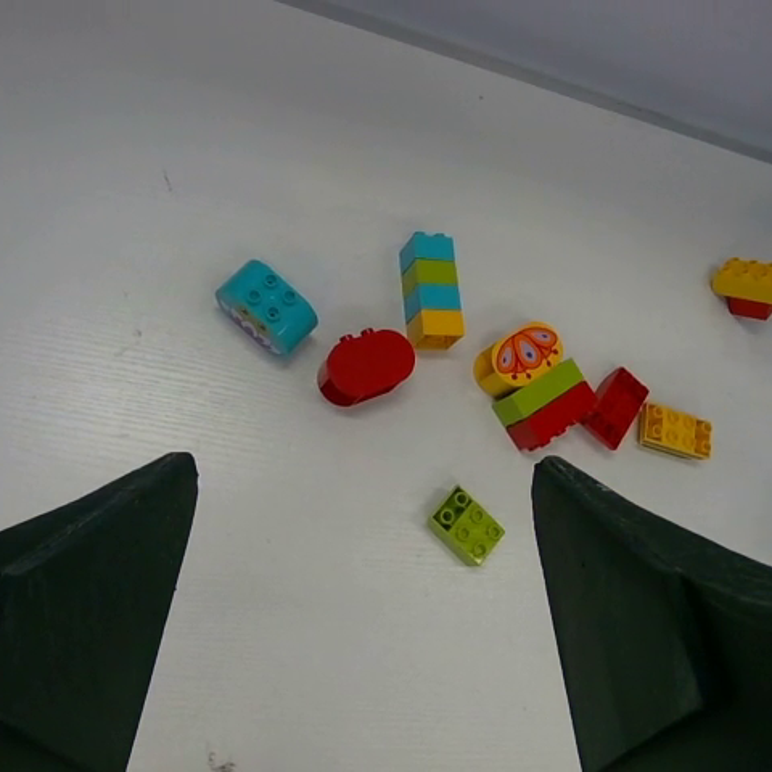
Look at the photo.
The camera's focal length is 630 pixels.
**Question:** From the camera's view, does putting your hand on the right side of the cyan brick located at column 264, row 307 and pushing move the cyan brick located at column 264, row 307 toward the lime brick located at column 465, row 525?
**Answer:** no

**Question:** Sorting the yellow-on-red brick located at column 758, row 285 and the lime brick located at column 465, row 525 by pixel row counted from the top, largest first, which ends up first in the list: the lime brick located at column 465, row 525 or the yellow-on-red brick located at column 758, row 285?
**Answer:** the lime brick

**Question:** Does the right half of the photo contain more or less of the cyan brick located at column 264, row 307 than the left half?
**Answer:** less

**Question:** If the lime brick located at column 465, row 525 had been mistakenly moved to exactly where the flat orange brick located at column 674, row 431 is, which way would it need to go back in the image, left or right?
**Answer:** left

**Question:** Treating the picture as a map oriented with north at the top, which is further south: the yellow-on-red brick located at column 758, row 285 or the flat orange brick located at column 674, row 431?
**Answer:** the flat orange brick

